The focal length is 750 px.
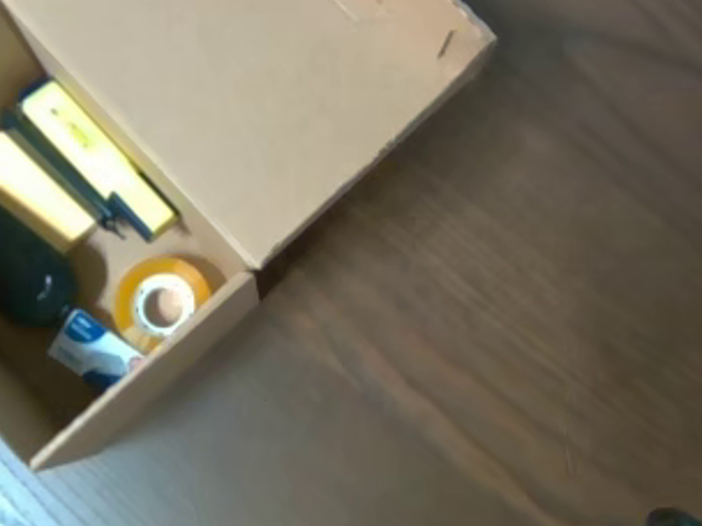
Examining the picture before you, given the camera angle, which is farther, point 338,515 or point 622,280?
point 622,280

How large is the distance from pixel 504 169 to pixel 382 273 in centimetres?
9.8

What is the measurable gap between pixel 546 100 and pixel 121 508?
0.349m

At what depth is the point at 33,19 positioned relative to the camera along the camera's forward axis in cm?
34.6

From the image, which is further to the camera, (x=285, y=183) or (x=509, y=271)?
(x=509, y=271)

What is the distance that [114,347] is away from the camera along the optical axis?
403mm

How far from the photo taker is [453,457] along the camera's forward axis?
0.429m

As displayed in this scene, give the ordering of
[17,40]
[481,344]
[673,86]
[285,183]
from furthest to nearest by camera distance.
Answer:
1. [673,86]
2. [481,344]
3. [17,40]
4. [285,183]

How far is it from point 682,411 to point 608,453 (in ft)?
0.161

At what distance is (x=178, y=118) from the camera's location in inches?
13.59

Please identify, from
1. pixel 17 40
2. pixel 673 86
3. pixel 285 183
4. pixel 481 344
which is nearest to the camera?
pixel 285 183

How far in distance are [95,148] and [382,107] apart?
165 millimetres

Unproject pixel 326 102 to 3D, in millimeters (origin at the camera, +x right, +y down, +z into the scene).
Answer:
(-12, -74, 350)

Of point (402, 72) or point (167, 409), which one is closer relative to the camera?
point (402, 72)

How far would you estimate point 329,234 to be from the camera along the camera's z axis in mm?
448

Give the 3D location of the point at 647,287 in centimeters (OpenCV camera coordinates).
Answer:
(17.1, 1.5, 45.9)

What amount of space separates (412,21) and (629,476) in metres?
0.276

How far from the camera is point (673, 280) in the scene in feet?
1.511

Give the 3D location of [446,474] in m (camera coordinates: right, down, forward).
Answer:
(0.053, 0.119, 0.427)

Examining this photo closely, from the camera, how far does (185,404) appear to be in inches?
16.55

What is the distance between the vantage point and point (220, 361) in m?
0.427

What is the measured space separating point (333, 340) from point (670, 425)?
0.197m

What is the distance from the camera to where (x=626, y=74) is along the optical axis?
0.483 meters
